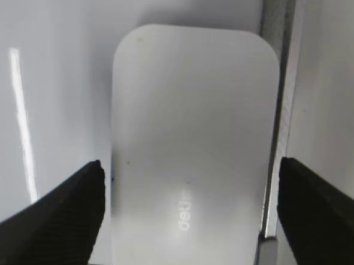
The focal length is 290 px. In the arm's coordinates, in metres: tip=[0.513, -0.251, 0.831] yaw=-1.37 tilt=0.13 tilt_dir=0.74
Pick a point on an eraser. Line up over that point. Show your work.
Eraser: pixel (191, 122)
Spot straight below the gripper: (190, 178)
Error right in the image ~ 0.001 m
Error up in the image ~ 0.024 m
Image right, in the arm's axes = (cos(yaw), sin(yaw)) = (cos(-1.37), sin(-1.37)) = (0.199, -0.980)
Image up, in the arm's axes = (-sin(yaw), cos(yaw)) = (0.980, 0.199)
Move = error right * image right + error up * image up = 0.001 * (0.199, -0.980) + 0.024 * (0.980, 0.199) = (0.024, 0.004) m
Target = tip + move = (0.513, -0.251) + (0.024, 0.004) = (0.537, -0.247) m
Length of the move = sqrt(0.024**2 + 0.004**2) = 0.024 m
Lined up to begin with (within 0.02 m)? 0.024 >= 0.02, so no
